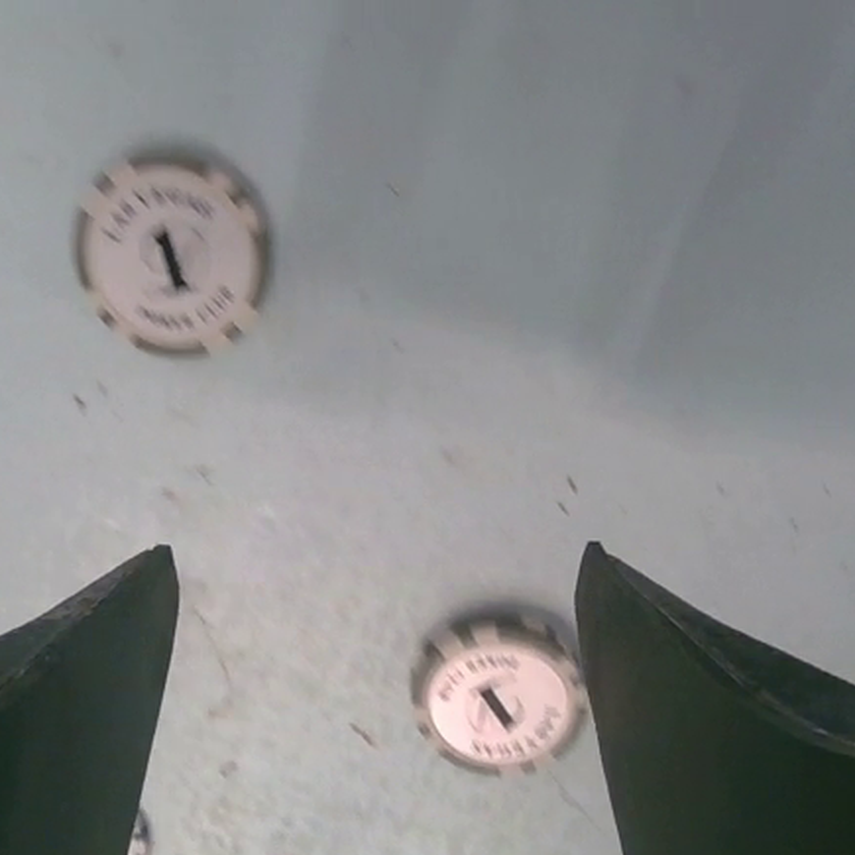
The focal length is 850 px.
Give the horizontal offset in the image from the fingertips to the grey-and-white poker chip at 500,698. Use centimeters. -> 3 cm to the right, roughly.
